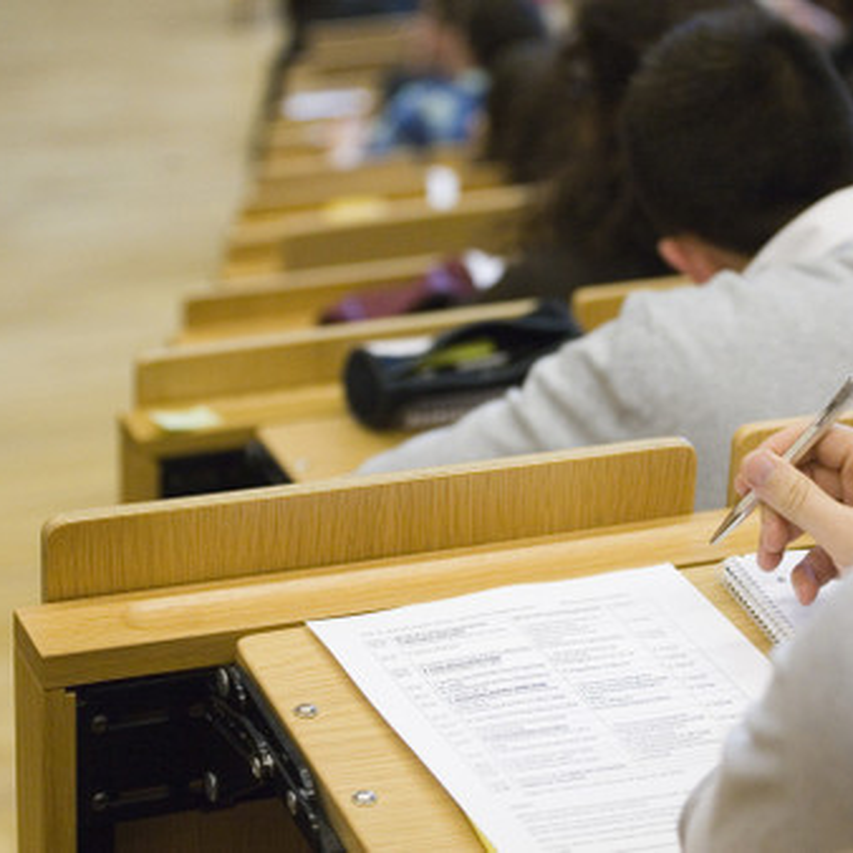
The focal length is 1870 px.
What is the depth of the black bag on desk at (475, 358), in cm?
222.3
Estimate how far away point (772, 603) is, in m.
1.346
